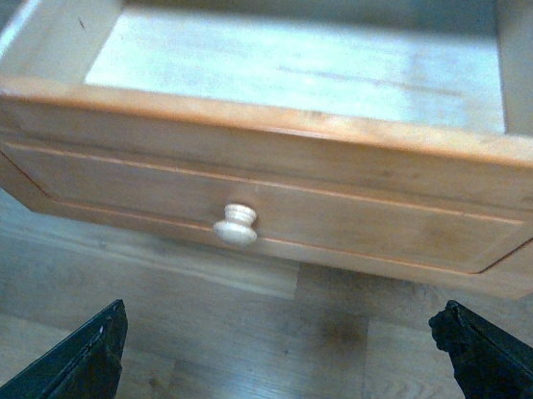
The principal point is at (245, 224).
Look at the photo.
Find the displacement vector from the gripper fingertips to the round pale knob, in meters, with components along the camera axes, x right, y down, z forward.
-0.013, -0.020, 0.112
